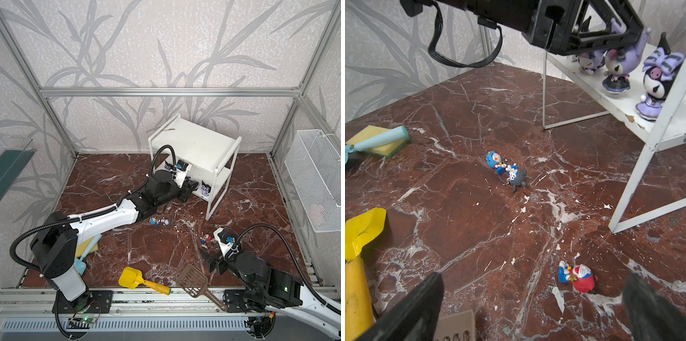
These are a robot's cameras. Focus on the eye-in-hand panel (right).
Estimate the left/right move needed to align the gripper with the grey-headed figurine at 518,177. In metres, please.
0.020 metres left.
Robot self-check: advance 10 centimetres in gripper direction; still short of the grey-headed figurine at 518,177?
Yes.
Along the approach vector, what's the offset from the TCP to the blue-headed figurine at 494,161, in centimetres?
28.9 centimetres.
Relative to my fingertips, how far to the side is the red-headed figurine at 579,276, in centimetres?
6.1 centimetres right.
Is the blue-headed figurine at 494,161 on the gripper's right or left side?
Left.
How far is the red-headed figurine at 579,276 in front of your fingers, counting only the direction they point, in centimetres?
9.1 centimetres.
